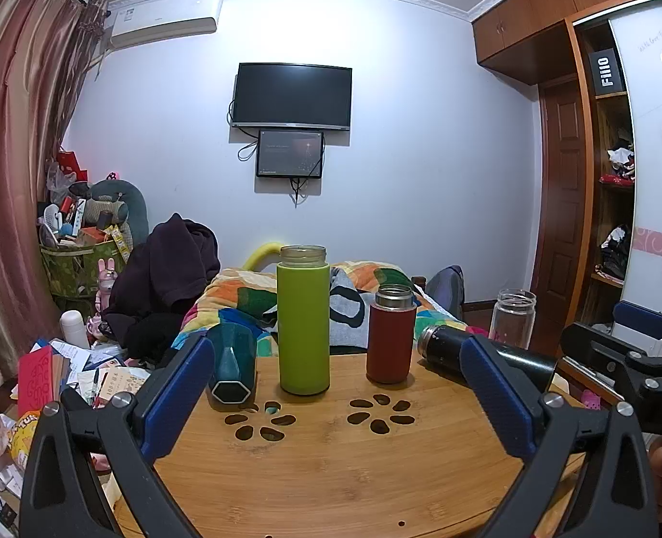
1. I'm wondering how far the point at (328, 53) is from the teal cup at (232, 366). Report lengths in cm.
Best guess: 205.6 cm.
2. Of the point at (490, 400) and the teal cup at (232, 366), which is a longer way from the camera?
The teal cup at (232, 366) is further.
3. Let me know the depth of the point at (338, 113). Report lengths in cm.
Maybe 170.7 cm.
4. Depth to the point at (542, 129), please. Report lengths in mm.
Approximately 1942 mm.
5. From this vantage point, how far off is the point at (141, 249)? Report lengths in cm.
Its depth is about 90.9 cm.
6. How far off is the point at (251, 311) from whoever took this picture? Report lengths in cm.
I'd estimate 87.2 cm.
